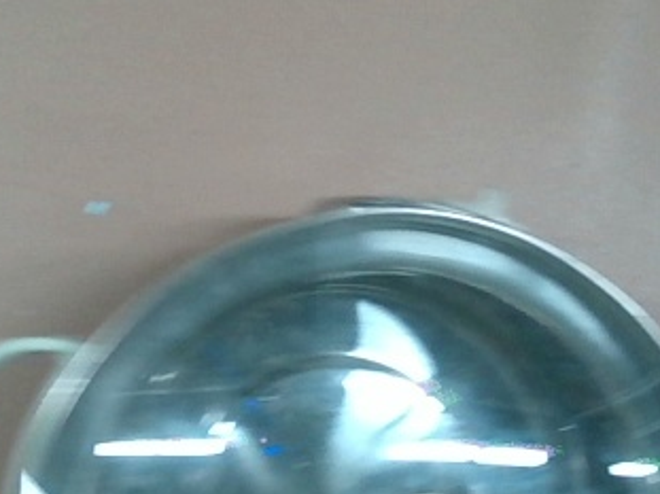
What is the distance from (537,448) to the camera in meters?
0.344

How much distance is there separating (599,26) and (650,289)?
5.25 inches

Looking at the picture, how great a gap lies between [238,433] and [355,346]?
6.2 cm

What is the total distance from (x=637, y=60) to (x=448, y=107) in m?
0.100

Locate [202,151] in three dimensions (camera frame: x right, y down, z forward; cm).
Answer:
(-6.0, -4.4, 39.1)

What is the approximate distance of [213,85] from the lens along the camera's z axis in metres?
0.394

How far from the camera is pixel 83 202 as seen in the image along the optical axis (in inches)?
14.97

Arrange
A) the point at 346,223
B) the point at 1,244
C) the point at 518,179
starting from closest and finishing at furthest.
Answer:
the point at 346,223 < the point at 1,244 < the point at 518,179

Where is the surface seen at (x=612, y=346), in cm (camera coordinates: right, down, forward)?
(9.8, 3.5, 29.1)

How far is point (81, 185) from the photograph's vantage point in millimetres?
381

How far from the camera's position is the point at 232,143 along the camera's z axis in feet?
1.292

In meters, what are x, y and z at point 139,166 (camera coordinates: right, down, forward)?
(-0.089, -0.037, 0.386)

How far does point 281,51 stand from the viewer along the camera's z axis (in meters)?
0.401

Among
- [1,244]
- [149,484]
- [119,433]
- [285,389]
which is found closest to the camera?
[119,433]

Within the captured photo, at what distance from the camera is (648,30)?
0.434 metres

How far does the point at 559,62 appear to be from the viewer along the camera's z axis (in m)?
0.424

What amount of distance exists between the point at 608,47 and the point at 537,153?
6.4cm

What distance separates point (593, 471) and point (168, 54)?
26.2cm

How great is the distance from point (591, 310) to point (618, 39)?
0.199m

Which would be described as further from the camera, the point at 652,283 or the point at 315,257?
the point at 652,283

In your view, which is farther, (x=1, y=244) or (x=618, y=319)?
(x=1, y=244)

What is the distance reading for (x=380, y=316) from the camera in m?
0.342
